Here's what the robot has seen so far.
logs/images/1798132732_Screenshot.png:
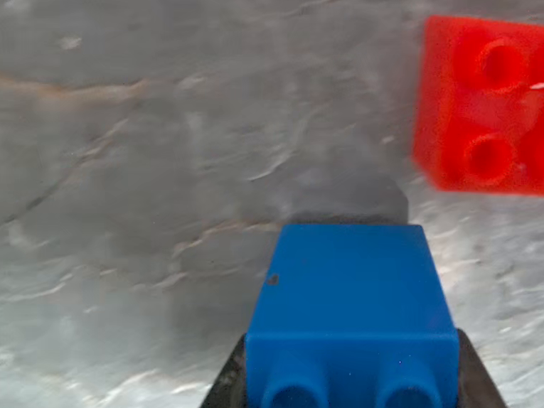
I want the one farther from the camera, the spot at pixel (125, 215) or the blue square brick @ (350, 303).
The spot at pixel (125, 215)
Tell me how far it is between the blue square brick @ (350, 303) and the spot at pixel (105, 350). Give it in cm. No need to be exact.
~7 centimetres
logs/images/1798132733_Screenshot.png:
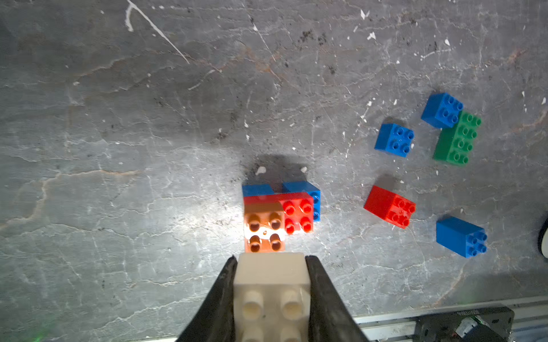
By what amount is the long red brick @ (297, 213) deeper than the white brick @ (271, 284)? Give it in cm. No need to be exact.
~10 centimetres
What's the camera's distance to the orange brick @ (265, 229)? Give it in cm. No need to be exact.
~15 centimetres
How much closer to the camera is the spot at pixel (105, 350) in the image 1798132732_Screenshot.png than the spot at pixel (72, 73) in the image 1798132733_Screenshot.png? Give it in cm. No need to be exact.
5 centimetres
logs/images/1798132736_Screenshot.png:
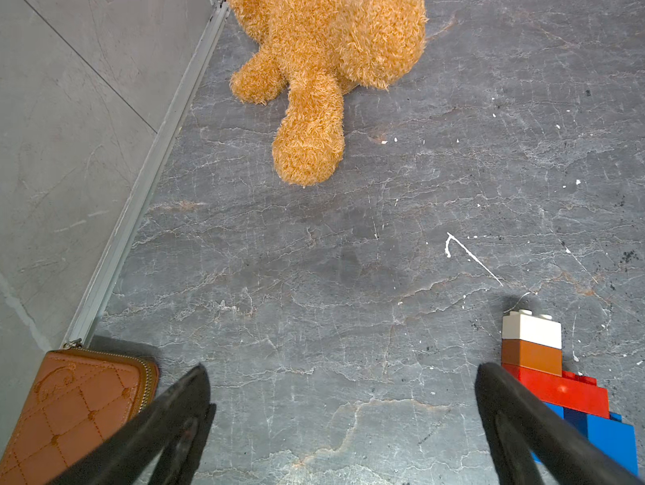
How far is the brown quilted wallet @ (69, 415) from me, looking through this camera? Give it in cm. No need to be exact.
~25 centimetres
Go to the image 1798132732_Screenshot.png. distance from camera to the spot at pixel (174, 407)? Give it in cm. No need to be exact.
~13 centimetres
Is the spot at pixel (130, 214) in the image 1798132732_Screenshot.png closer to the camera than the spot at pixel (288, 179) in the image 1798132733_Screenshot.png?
Yes
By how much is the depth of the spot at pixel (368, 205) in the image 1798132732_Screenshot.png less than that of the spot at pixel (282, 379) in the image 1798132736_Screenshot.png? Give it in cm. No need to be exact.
15 centimetres
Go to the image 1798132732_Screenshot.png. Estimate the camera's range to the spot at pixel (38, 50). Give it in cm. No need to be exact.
~10 centimetres
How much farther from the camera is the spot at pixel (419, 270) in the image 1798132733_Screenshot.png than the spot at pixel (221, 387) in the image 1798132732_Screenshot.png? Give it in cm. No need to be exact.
20 centimetres
